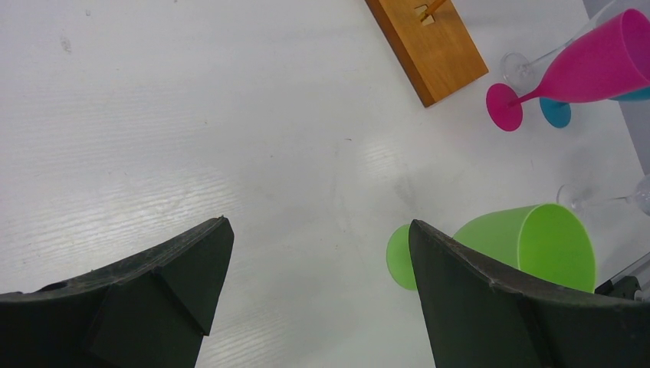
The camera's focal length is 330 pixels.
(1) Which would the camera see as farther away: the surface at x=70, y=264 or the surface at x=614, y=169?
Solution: The surface at x=614, y=169
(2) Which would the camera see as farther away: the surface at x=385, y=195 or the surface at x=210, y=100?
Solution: The surface at x=385, y=195
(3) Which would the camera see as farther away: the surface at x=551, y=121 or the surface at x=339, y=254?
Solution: The surface at x=551, y=121
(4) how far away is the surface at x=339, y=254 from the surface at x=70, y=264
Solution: Approx. 9.1 in
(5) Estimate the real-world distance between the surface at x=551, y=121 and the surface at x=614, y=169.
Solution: Approx. 6.8 in
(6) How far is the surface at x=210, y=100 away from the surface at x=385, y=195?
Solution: Approx. 8.4 in
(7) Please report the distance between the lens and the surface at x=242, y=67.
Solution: Approx. 13.3 in
